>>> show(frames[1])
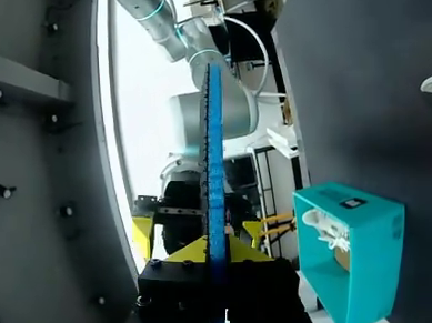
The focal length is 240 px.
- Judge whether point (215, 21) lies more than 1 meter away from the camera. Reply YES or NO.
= YES
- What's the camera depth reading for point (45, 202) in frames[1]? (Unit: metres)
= 2.31
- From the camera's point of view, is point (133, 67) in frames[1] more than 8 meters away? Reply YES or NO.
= NO
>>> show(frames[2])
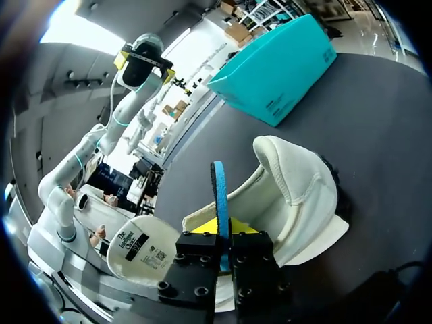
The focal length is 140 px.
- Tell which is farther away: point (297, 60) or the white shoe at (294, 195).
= point (297, 60)
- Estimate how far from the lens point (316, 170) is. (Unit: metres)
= 0.09
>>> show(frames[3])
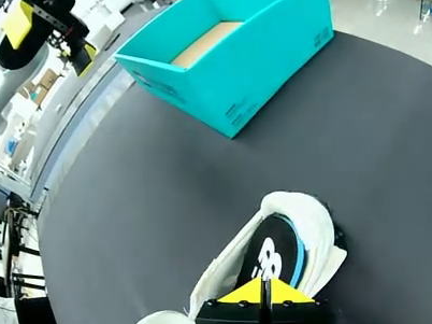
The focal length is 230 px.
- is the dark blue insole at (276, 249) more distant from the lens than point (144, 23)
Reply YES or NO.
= NO
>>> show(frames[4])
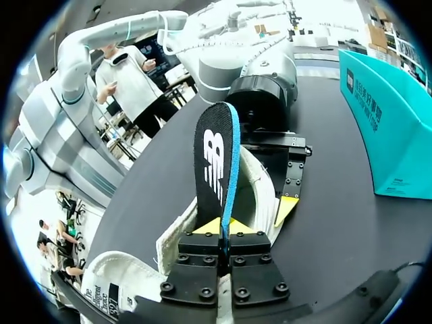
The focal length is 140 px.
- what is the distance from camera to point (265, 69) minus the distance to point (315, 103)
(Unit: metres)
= -0.11
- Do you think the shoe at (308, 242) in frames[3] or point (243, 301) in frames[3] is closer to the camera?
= point (243, 301) in frames[3]
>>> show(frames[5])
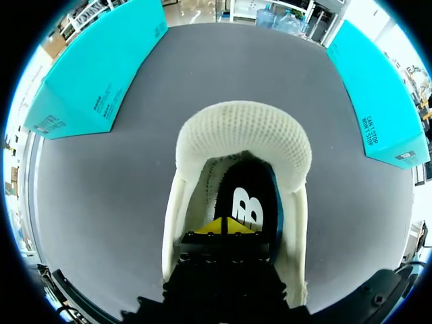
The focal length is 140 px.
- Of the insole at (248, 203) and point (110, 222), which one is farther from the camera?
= point (110, 222)
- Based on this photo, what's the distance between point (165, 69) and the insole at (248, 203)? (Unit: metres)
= 0.23
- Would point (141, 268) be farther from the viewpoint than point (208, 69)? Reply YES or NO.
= NO
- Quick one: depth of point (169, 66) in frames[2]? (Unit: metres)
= 0.24
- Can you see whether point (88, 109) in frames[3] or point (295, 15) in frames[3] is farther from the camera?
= point (88, 109) in frames[3]
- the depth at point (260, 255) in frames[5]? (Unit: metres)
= 0.06
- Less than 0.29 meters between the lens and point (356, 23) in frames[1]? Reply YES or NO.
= NO
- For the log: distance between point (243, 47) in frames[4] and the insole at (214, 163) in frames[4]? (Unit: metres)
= 0.26
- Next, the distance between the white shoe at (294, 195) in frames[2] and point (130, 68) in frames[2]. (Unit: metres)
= 0.37
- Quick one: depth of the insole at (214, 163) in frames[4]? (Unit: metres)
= 0.11
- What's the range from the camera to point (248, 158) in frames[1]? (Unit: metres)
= 2.79
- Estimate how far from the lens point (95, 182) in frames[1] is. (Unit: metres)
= 2.95
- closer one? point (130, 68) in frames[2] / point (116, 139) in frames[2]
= point (130, 68) in frames[2]
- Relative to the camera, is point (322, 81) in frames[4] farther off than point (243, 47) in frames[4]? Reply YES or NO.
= YES
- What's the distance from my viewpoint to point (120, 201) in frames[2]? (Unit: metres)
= 2.01
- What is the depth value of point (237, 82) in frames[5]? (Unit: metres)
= 0.17
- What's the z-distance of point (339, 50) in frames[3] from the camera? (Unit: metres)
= 0.34
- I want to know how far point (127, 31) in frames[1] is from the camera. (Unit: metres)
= 3.10
